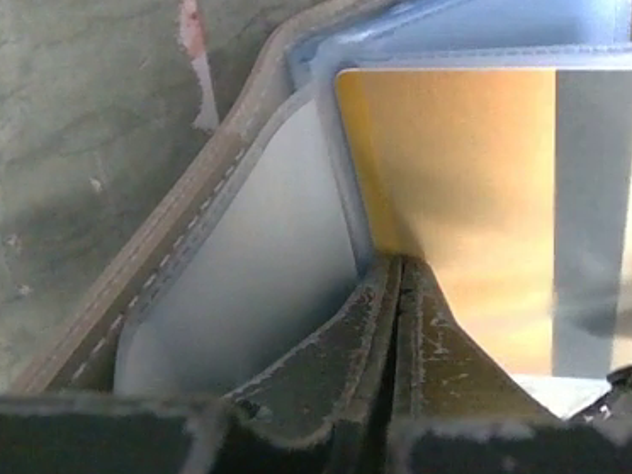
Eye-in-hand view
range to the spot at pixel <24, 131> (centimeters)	10.4
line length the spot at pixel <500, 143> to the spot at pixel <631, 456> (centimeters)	8.9
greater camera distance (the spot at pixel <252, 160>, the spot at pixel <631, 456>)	spot at pixel <252, 160>
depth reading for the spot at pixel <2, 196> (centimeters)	10.8
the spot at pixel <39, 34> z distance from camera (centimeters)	9.8
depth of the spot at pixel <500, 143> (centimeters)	11.5
